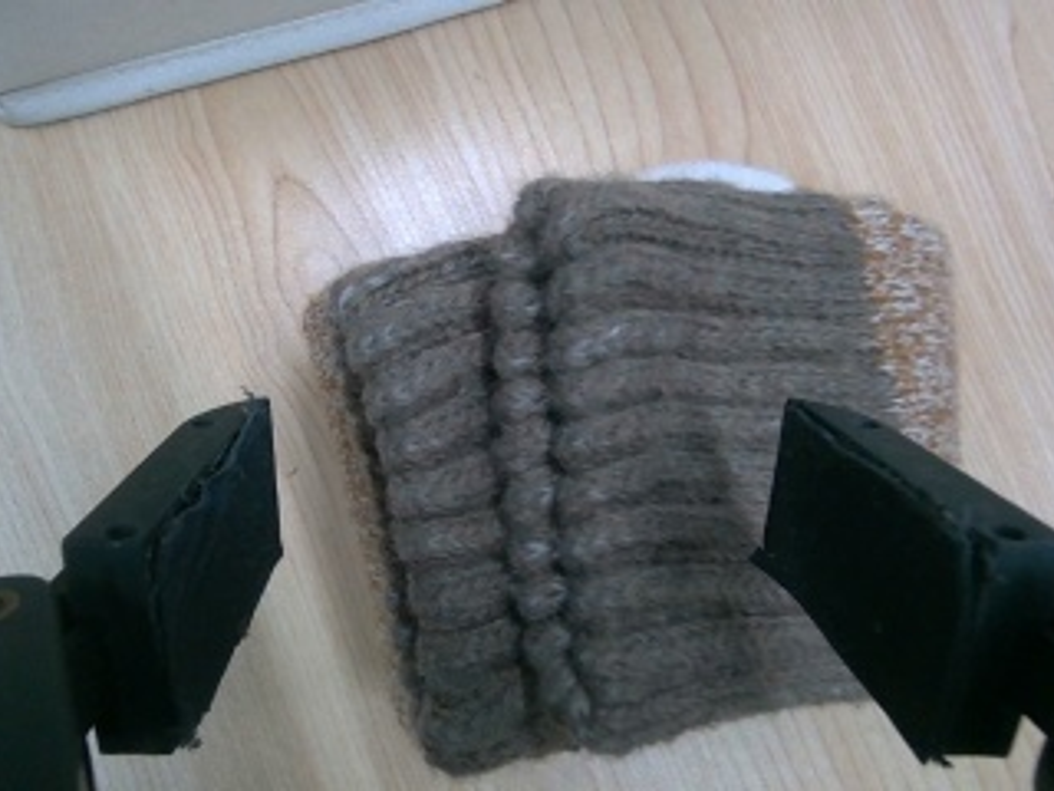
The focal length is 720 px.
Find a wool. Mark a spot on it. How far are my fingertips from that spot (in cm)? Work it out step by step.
Where the fingertips would meet: at (519, 436), depth ≈ 11.2 cm
Wool: at (564, 360), depth ≈ 9.9 cm
Forward = object depth - fingertip depth = 9.9 - 11.2 = -1.3 cm
Right of the fingertips ≈ 0.5 cm
Down from the fingertips ≈ -1.1 cm
Total distance = sqrt(forward^2 + right^2 + down^2) = sqrt((-1.3)^2 + 0.5^2 + (-1.1)^2) = 1.8 cm
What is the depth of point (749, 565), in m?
0.108
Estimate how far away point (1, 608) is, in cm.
6.3
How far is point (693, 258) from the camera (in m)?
0.108
